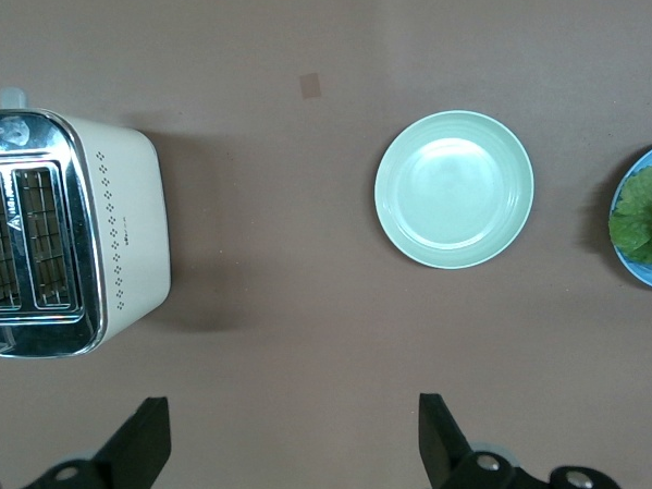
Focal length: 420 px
<question>Is the surface at (324, 235) less than 110 cm out from the lens?
1. Yes
2. No</question>
<answer>1. Yes</answer>
<question>Is the surface at (181, 29) less than 100 cm out from the lens?
1. Yes
2. No</question>
<answer>1. Yes</answer>
<question>Is the surface at (285, 481) less than 100 cm out from the lens?
1. No
2. Yes</question>
<answer>2. Yes</answer>
